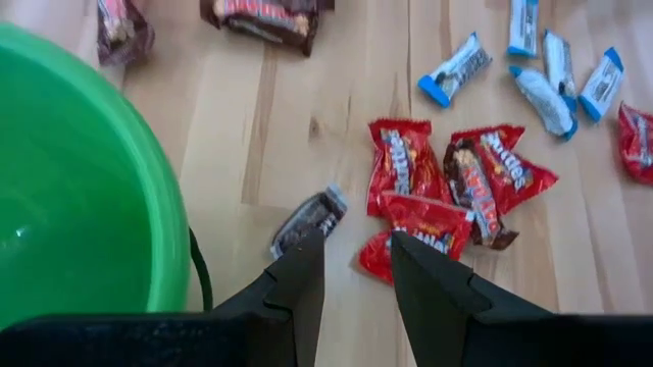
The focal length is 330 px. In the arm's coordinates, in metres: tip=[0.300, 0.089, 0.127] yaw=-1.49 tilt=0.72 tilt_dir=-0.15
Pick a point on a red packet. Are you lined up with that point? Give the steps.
Red packet: at (406, 173)
Going straight down, the gripper lands at: (308, 276)
Gap right in the picture ≈ 0.071 m
Gap up in the picture ≈ 0.075 m
Picture right, in the arm's axes = (cos(yaw), sin(yaw)) = (cos(-1.49), sin(-1.49)) = (0.081, -0.997)
Picture up, in the arm's axes = (-sin(yaw), cos(yaw)) = (0.997, 0.081)
Move = gap right × picture right + gap up × picture up = 0.071 × (0.081, -0.997) + 0.075 × (0.997, 0.081) = (0.081, -0.065) m
New position = tip + move = (0.300, 0.089) + (0.081, -0.065) = (0.381, 0.024) m
Length of the move = √(0.081² + (-0.065)²) = 0.104 m
Lined up (within 0.02 m)? 0.104 ≥ 0.02, so no
